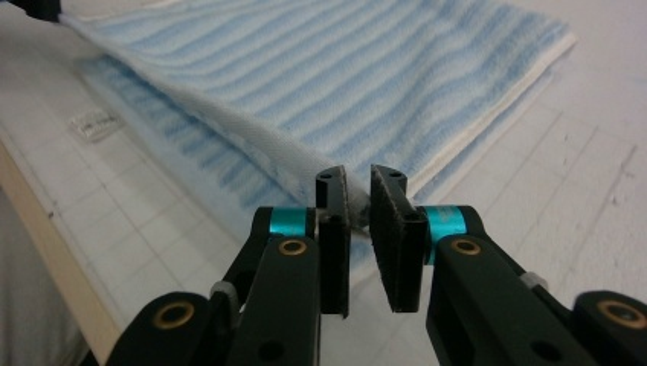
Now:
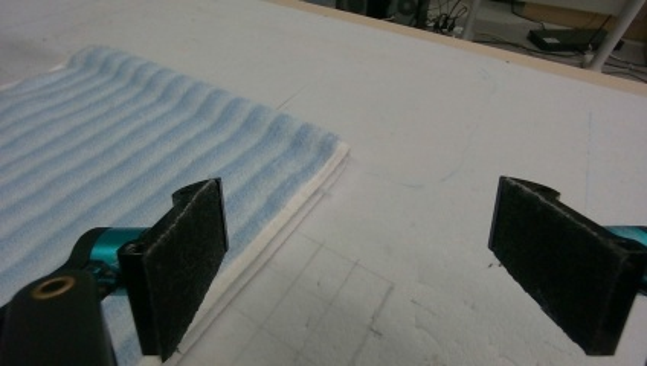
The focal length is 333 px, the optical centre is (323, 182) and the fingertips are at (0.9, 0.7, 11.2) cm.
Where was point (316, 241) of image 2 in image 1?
[556, 110]
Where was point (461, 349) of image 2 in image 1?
out of view
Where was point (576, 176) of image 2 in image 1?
out of view
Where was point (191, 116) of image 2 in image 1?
[419, 6]
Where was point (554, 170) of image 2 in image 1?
out of view
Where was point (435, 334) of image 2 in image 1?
out of view
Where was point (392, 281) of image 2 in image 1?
[635, 143]
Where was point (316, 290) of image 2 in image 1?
[566, 141]
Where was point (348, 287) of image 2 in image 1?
[594, 143]
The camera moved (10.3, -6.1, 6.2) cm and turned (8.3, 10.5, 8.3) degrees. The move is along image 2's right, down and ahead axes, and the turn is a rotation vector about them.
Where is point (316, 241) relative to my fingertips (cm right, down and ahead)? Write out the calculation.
Same point in image 1: (556, 110)
Lens distortion: small
With the camera's turn undone = (556, 110) rotated by (-8.3, -10.5, -8.3) degrees = (463, 139)
Disparity in x = 463 - 316 = 147 px
Pixels from centre = 463 - 323 = 140 px
Depth = (focal length * move right - pixels from centre * move ahead) / disparity = (333 * 10.3 - 140 * 6.2) / 147 = (3429.9 - 868) / 147 = 2561.9 / 147 = 17.4 cm
Right of the camera = (x - centre x) * depth / focal length = (316 - 323) * 17.4 / 333 = -0.4 cm
Down from the camera = (y - centre y) * depth / focal length = (241 - 182) * 17.4 / 333 = 3.1 cm
From the fingertips = (right, down, depth) - fingertips = (-0.4, 3.1, 17.4) - (0.9, 0.7, 11.2) = (-1.3, 2.4, 6.2) cm
Between the fingers? no
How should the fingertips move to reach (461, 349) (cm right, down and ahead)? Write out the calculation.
Same point in image 1: out of view, so can't triangulate
Depth by eye: about 13.3 cm
Right of the camera: about 5.6 cm
Down from the camera: about 6.8 cm
From the fingertips = (right, down, depth) - fingertips = (5.6, 6.8, 13.3) - (0.9, 0.7, 11.2) = (4.7, 6.1, 2.1) cm
Between the fingers? no
